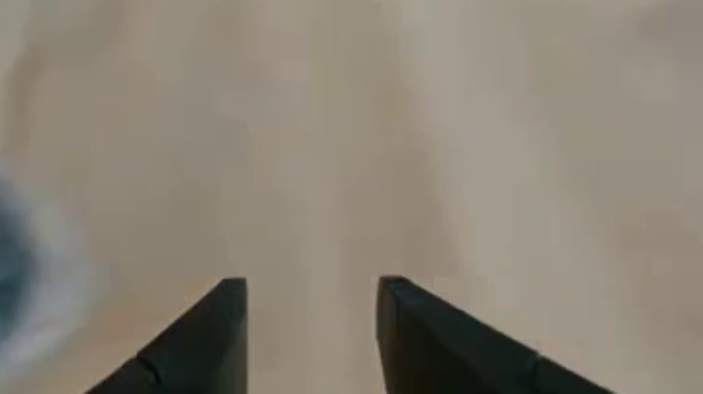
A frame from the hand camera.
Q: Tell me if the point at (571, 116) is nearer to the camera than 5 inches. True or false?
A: false
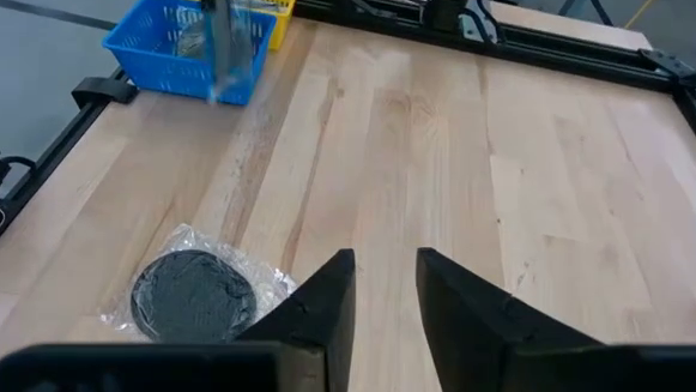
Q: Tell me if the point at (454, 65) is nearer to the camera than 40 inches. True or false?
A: true
